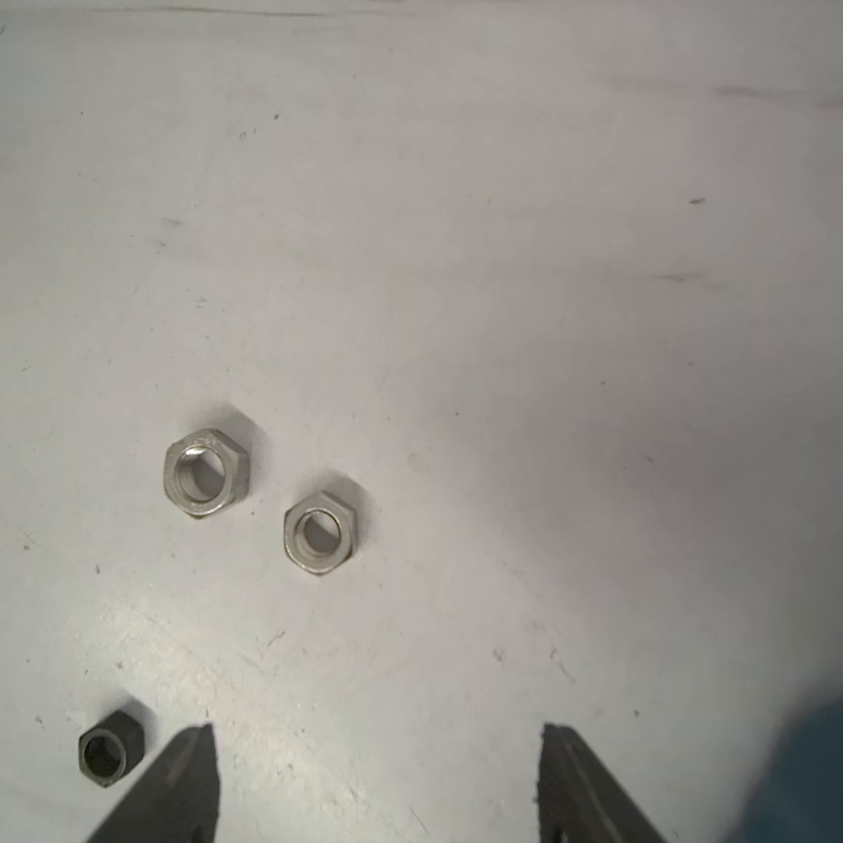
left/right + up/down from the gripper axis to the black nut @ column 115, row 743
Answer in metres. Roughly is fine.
0.09 m to the left and 0.07 m down
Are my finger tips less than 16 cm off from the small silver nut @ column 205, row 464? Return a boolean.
true
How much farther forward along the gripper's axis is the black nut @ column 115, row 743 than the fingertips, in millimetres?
~55 mm
